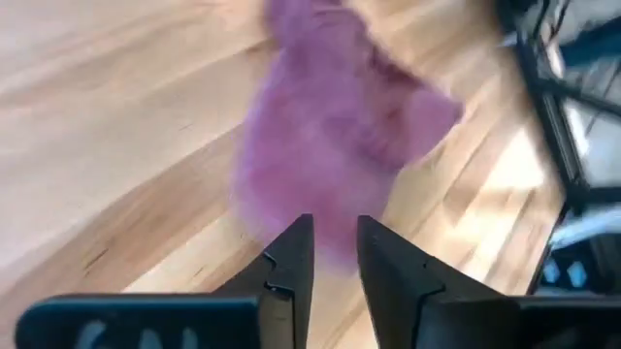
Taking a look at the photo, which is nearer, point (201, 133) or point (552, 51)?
point (201, 133)

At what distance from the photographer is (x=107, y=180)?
171 millimetres

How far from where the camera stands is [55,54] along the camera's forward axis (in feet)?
0.53

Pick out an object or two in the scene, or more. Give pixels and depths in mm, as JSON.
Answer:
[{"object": "hat", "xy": [330, 136], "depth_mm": 252}]

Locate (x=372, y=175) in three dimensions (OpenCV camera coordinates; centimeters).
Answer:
(5.2, -0.2, 27.6)

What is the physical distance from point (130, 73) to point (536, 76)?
1.879 feet

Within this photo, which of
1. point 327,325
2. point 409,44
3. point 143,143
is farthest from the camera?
point 409,44

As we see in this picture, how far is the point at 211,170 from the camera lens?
0.669 feet

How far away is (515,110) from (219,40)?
454mm

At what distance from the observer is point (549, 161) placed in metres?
0.54

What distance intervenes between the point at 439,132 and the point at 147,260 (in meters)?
0.28

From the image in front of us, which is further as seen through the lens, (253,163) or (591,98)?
(591,98)

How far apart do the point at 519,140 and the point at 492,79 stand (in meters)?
0.11

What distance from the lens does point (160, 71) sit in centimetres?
19.0

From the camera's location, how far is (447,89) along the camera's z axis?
369mm

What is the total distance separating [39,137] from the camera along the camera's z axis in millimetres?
156

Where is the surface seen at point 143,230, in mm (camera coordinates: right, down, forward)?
(-98, 30, 180)

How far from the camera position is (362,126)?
26.7cm
